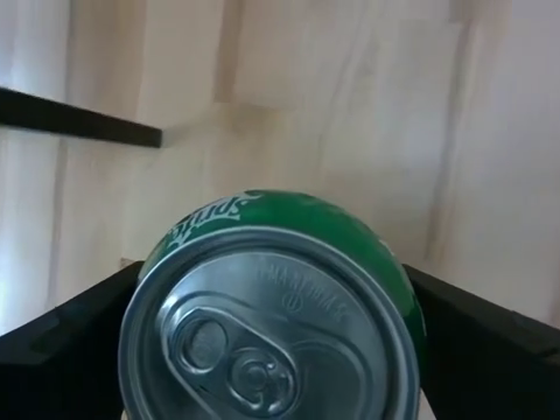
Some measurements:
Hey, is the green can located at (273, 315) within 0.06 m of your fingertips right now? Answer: Yes
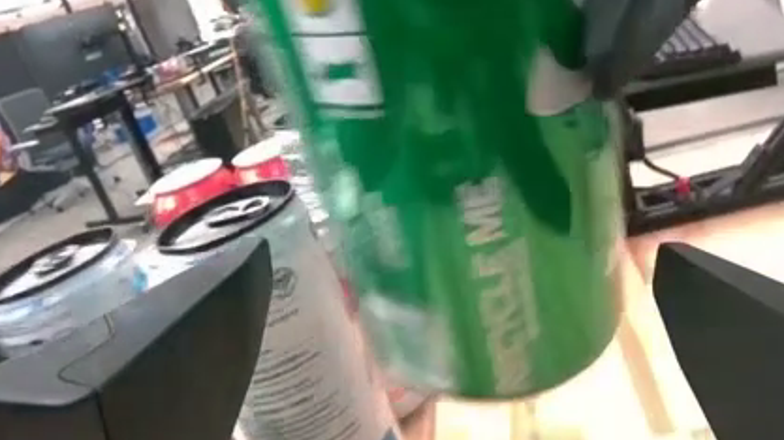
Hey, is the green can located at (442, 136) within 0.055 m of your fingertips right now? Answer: Yes
